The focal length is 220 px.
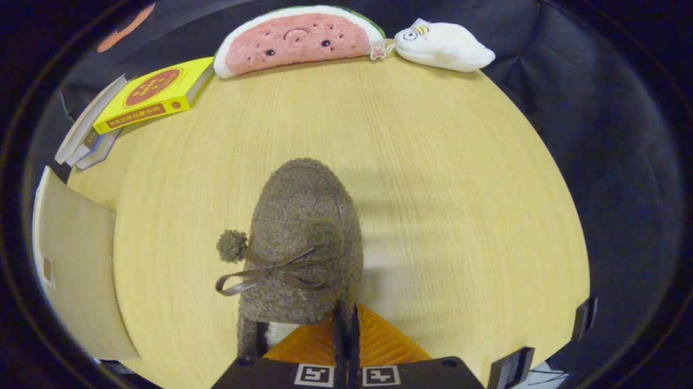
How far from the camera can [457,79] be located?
34.3 cm

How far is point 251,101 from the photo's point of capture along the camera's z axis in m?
0.291

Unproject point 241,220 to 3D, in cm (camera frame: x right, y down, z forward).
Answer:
(-10.6, 2.8, 20.3)

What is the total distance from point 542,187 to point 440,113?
0.667 feet

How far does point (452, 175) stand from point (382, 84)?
21.0 centimetres

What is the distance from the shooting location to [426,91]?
31.3 centimetres

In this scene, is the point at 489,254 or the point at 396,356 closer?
the point at 396,356

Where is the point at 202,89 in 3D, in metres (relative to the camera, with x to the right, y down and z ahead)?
(-0.278, -0.240, 0.310)

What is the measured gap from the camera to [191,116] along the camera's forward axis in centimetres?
28.1

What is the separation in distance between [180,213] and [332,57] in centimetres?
37.3

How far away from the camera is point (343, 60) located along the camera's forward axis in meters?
0.350

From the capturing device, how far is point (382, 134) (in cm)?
26.2

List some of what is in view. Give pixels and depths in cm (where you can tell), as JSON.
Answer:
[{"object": "storage box", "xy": [75, 261]}, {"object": "wooden table", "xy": [460, 186], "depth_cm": 22.8}, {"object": "yellow book", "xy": [153, 95]}, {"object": "brown fuzzy shoe", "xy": [301, 234]}, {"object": "watermelon-slice plush", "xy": [294, 40]}, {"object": "white plush", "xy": [445, 47]}]

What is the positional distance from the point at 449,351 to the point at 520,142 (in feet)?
1.182

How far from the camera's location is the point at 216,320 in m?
0.148

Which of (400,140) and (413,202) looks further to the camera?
(400,140)

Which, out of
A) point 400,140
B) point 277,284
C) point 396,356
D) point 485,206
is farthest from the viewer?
point 400,140

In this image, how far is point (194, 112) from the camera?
28.5cm
